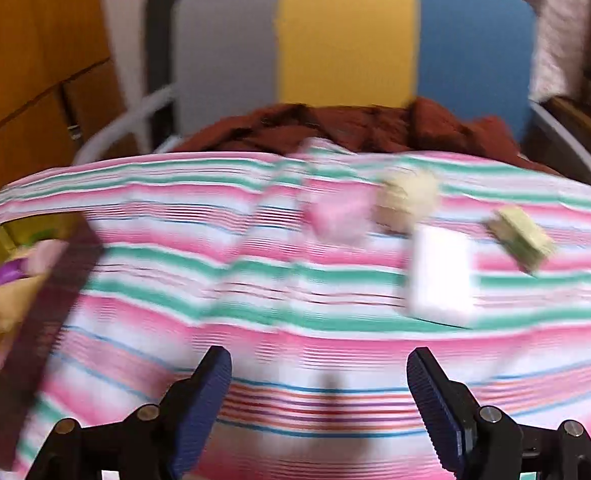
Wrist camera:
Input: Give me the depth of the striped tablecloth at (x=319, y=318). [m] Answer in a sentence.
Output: The distance between the lens and the striped tablecloth at (x=319, y=318) is 0.223 metres.
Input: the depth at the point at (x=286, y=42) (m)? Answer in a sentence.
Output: The image puts the point at (x=286, y=42) at a depth of 0.760 metres.
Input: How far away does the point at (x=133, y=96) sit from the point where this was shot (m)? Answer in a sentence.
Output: The estimated depth of the point at (x=133, y=96) from the camera is 1.260 metres.
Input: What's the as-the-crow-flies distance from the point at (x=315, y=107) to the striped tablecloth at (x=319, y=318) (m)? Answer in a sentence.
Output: A string stretched from the point at (x=315, y=107) to the striped tablecloth at (x=319, y=318) would measure 0.750 metres.
